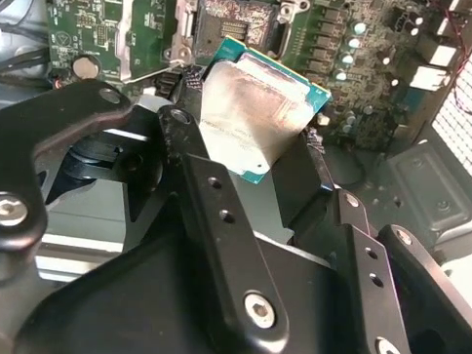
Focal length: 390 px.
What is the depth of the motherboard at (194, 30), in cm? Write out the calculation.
Physical size ≈ 29.9 cm
Edge pixels: (50, 30), (448, 30)
Size in the image = 448 − 50 = 398 px
Depth = focal length × physical size ÷ size in the image = 390 × 29.9 ÷ 398 = 29.3 cm
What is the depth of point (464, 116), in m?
0.265
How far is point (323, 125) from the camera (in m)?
0.329
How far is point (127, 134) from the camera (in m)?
0.105
